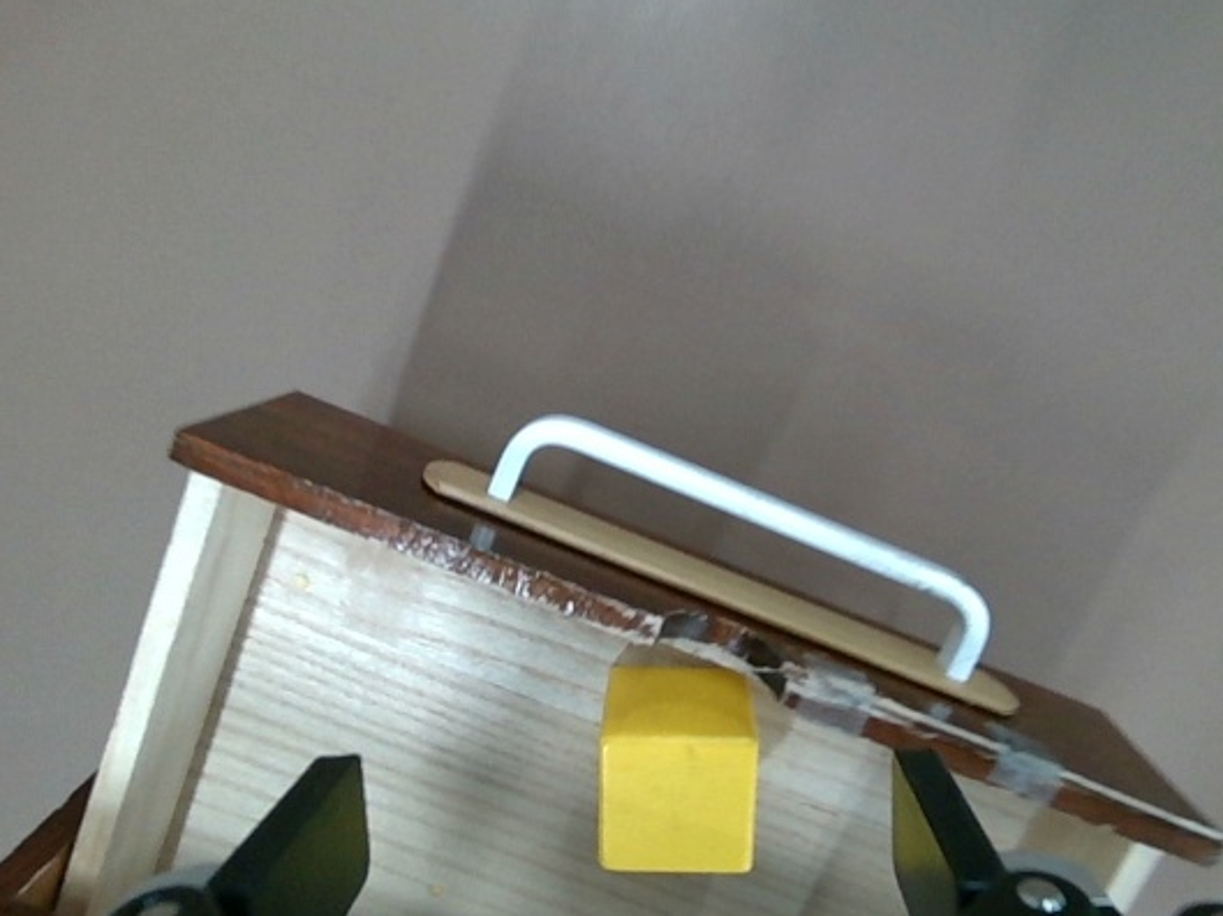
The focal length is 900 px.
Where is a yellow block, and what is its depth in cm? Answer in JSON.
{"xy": [676, 808], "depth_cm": 27.7}
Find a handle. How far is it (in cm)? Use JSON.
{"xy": [574, 433], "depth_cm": 27.1}
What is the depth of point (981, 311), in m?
0.408
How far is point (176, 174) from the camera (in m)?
0.391
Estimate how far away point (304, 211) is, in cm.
39.5
